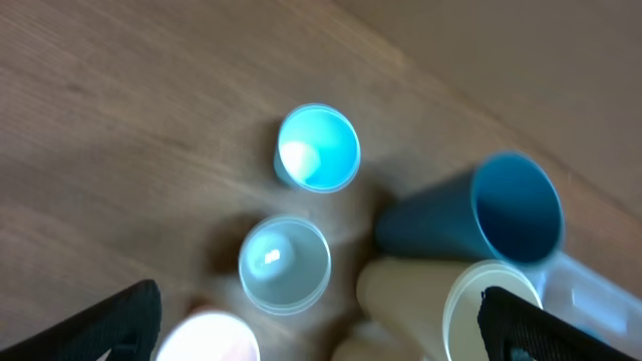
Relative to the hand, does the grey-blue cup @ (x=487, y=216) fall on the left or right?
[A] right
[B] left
[A] right

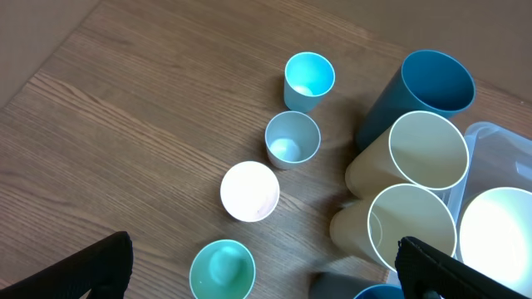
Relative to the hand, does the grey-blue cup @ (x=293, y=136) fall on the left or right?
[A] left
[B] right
[B] right

